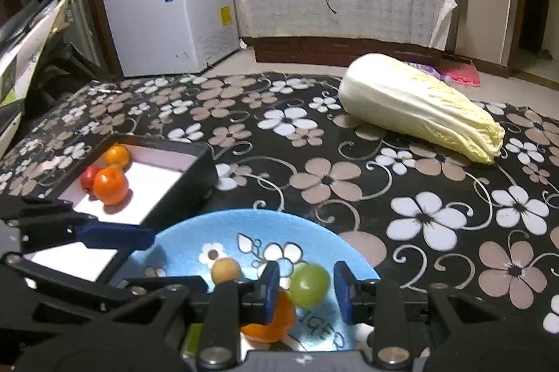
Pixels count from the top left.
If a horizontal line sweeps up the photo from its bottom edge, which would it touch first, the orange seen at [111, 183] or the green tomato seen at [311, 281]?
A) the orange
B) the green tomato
B
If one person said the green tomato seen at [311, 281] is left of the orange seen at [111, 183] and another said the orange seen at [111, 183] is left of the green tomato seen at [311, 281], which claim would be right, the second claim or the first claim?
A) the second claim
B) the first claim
A
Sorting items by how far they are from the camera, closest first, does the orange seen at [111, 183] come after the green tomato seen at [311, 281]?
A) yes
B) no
A
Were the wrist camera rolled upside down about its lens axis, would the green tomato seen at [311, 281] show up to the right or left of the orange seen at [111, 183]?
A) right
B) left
B
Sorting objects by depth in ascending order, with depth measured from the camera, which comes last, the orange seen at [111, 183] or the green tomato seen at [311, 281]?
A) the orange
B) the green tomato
A
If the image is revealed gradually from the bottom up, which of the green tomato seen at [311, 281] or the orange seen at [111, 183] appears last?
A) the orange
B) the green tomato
A
